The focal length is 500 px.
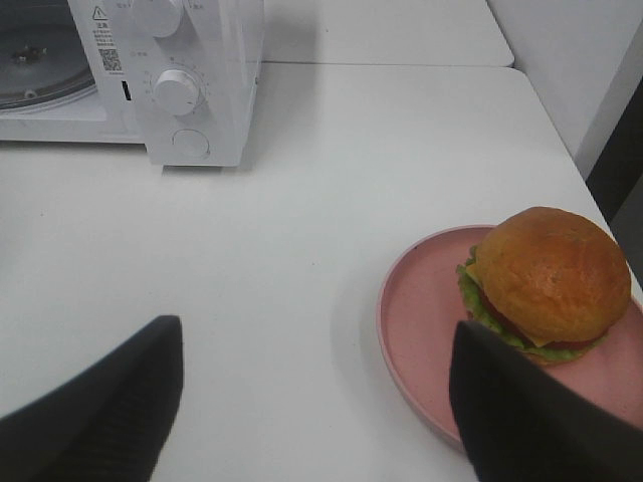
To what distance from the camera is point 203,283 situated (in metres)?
0.418

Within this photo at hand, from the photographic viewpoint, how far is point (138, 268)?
429 mm

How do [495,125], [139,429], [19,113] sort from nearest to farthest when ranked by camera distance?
1. [139,429]
2. [19,113]
3. [495,125]

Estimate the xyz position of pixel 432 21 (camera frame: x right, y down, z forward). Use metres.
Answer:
(0.162, -0.293, 0.738)

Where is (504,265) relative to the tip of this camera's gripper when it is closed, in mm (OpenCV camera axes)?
(124, -2, 220)

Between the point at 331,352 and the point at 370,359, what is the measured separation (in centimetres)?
2.9

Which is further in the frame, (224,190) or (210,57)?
(224,190)

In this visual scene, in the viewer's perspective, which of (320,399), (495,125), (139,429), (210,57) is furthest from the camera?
(495,125)

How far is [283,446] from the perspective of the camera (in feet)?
1.086

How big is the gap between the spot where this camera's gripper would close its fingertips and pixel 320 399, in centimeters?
24.9

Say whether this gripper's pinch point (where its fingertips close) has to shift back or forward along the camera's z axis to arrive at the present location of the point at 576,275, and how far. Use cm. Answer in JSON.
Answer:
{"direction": "forward", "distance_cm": 19.1}

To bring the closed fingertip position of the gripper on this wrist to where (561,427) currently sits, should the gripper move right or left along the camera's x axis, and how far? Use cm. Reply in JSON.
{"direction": "right", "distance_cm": 3.8}

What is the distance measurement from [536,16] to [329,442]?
55.7cm

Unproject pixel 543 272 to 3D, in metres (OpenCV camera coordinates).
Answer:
(0.141, 0.032, 0.322)

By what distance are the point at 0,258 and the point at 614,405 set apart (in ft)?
1.574

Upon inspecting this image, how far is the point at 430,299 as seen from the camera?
405 mm

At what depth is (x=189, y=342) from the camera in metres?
0.382

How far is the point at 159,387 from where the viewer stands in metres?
0.101

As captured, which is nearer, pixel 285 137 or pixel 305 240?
pixel 305 240

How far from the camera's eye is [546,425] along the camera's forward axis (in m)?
0.086

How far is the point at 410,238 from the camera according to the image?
0.452 m

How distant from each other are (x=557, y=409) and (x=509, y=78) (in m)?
0.620

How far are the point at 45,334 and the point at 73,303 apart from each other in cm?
3.1

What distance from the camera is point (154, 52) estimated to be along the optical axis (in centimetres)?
41.1

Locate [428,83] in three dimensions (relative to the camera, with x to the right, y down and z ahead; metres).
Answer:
(0.132, -0.172, 0.625)

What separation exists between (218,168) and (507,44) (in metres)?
0.451
